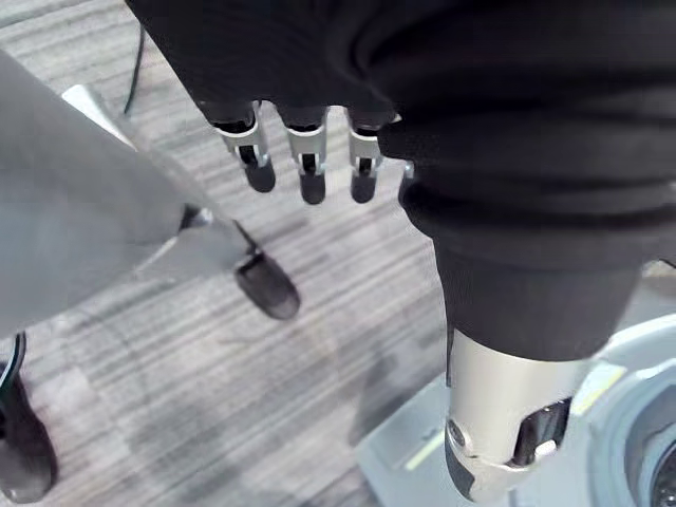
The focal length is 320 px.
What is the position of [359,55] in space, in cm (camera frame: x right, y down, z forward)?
(0.3, -4.3, 6.6)

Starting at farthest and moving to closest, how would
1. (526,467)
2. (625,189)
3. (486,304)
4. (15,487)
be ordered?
1. (15,487)
2. (526,467)
3. (486,304)
4. (625,189)

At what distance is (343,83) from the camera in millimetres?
91

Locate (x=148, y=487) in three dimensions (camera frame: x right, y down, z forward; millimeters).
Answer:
(-296, 333, 475)

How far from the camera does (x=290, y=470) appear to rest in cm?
51.6

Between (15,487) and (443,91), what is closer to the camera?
(443,91)

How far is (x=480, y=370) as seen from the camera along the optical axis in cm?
8.5

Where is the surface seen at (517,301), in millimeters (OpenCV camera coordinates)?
(35, 8, 66)

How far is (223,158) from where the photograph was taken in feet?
1.740

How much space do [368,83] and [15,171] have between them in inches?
3.24

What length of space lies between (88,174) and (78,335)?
0.512m

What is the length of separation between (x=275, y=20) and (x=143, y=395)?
56.7 centimetres

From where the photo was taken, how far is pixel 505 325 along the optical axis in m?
0.071

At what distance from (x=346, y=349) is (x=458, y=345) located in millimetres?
486

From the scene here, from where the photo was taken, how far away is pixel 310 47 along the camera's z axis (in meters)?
0.075

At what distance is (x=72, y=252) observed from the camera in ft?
0.296

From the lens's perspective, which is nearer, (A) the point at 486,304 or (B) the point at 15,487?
(A) the point at 486,304

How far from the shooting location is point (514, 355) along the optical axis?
7.5cm

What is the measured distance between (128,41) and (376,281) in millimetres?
570

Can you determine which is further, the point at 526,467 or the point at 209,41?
the point at 526,467

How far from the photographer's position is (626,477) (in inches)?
10.40

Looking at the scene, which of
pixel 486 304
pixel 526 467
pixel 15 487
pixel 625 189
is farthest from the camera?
pixel 15 487
